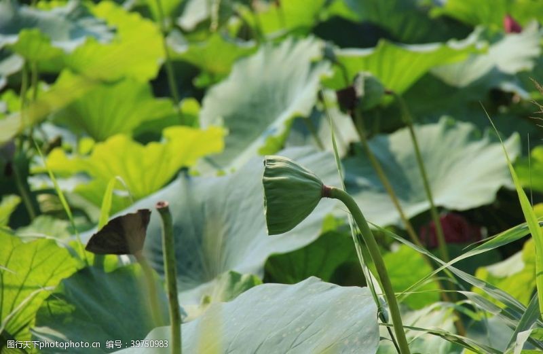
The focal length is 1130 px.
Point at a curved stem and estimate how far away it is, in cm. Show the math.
Location: (425, 180)
Endpoints: (400, 96), (448, 260)
Apparent size = √((448 − 400)² + (260 − 96)²) = 171 px
Actual size ≈ 30.3 cm
Distance = focal length × actual size / apparent size = 1130 × 30.3 / 171 = 200.2 cm
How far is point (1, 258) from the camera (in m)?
1.62
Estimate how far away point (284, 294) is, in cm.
140.9
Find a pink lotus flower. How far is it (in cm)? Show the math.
Location: (451, 231)
Endpoints: (420, 233), (480, 229)
Apparent size = √((480 − 420)² + (233 − 229)²) = 60 px
Actual size ≈ 12.2 cm
Distance = focal length × actual size / apparent size = 1130 × 12.2 / 60 = 229.8 cm
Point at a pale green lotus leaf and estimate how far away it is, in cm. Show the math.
Location: (229, 223)
Endpoints: (85, 237), (337, 178)
Apparent size = √((337 − 85)² + (237 − 178)²) = 259 px
Actual size ≈ 43.9 cm
Distance = focal length × actual size / apparent size = 1130 × 43.9 / 259 = 191.5 cm
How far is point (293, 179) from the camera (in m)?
1.27
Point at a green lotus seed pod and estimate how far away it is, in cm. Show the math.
Location: (288, 193)
Endpoints: (286, 232), (290, 159)
Apparent size = √((290 − 286)² + (232 − 159)²) = 73 px
Actual size ≈ 8.2 cm
Distance = focal length × actual size / apparent size = 1130 × 8.2 / 73 = 126.9 cm
